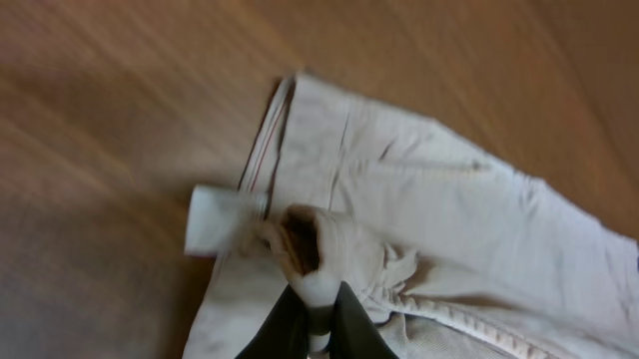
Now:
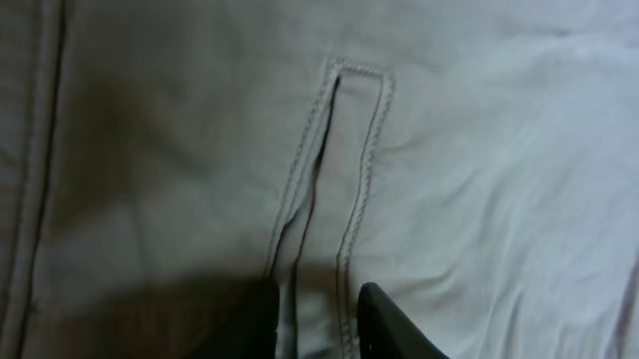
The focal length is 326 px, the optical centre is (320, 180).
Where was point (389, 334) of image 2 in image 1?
on the gripper
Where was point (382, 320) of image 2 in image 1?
on the gripper
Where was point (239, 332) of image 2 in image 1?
on the gripper
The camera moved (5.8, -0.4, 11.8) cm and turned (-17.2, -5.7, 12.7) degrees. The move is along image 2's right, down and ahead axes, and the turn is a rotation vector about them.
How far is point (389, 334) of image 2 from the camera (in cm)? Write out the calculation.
In image 1: it moves with the camera, so can't triangulate
Estimated depth ≈ 6.2 cm
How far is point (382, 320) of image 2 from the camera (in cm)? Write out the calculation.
In image 1: it moves with the camera, so can't triangulate
Estimated depth ≈ 6.8 cm
